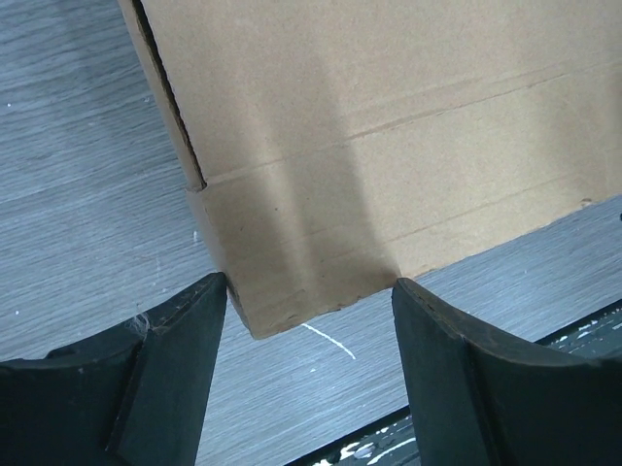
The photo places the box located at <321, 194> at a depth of one hundred thirty-six millimetres.
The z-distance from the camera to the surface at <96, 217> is one hundred ninety-four millimetres.
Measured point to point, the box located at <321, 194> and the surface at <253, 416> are one hundred eighty-eight millimetres apart.
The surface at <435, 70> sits one hundred forty millimetres from the camera.
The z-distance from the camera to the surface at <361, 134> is one hundred thirty-six millimetres.
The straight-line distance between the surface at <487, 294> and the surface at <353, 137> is two hundred eight millimetres.
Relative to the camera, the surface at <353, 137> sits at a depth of one hundred thirty-five millimetres.
